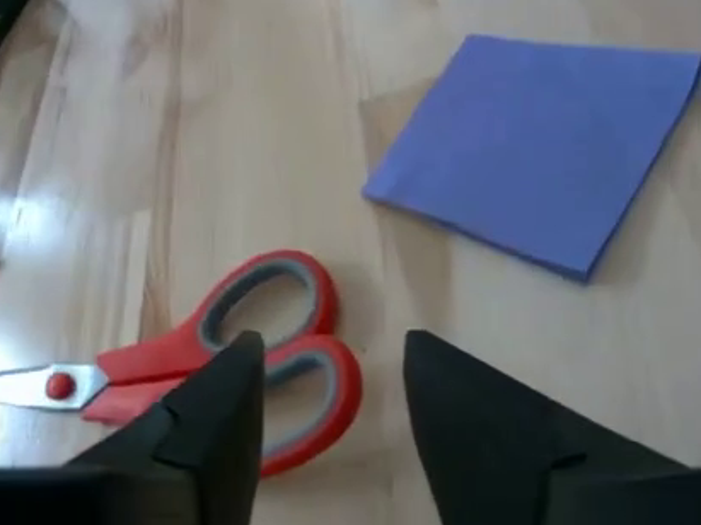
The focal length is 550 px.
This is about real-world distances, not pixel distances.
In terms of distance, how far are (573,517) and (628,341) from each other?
0.280 ft

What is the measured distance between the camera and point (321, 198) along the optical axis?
0.599 feet

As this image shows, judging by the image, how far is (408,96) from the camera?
0.625 ft

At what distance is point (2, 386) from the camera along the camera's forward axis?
0.193m

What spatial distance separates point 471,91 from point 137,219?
0.430 ft

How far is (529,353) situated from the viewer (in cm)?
13.8

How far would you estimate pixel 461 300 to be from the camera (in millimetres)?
150

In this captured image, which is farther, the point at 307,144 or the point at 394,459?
the point at 307,144

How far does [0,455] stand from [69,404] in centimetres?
3.2

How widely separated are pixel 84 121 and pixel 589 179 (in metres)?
0.223

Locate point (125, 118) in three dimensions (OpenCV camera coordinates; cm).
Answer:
(-10.4, -6.6, 24.5)

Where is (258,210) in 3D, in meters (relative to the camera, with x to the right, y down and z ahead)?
(-0.032, -0.018, 0.190)

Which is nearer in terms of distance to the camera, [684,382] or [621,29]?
[684,382]

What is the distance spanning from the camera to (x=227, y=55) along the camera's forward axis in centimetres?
23.9

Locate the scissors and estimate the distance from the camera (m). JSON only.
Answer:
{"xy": [149, 358], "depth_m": 0.171}

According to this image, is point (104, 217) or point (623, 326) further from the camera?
point (104, 217)

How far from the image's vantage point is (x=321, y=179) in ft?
0.611

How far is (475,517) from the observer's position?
79mm
